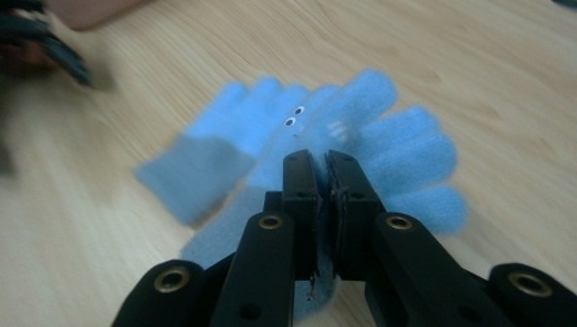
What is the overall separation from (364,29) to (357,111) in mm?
176

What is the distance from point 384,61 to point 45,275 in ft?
0.926

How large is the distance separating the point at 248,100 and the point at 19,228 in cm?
17.9

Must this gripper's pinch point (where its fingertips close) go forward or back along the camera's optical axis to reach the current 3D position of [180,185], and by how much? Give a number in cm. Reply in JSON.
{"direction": "forward", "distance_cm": 7.2}

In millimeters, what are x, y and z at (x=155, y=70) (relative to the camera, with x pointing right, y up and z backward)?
(-116, 82, -259)

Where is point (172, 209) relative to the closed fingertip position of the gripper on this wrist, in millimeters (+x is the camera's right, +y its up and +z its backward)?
(-79, -21, -67)

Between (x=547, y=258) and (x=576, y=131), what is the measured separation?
0.096m

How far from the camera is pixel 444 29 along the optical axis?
0.255m

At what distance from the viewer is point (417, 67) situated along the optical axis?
0.774ft

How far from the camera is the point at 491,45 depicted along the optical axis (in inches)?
9.50

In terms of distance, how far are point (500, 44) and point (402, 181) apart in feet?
0.718

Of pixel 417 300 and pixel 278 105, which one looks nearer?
pixel 417 300

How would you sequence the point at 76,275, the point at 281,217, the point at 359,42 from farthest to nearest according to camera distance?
the point at 359,42 > the point at 76,275 > the point at 281,217

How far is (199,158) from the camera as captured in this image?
0.192 metres

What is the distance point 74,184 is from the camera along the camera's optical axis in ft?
0.694

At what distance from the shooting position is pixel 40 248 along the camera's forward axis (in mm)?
191

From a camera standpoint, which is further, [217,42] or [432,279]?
[217,42]

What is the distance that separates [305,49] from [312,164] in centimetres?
18.6

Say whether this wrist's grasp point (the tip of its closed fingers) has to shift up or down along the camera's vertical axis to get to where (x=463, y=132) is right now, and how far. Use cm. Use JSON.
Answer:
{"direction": "up", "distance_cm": 2.8}

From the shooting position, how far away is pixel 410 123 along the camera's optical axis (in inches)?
4.79

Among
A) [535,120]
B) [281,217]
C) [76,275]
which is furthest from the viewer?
[535,120]

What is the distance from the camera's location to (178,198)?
0.182 meters

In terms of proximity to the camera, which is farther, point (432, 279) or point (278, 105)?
point (278, 105)

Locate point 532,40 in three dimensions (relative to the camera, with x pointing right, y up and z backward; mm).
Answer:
(200, 100, -240)

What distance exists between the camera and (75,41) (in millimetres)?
286

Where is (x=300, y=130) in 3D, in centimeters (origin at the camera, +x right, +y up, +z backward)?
(0.5, 1.4, -12.3)

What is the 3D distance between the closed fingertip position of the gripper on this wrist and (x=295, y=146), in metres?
0.015
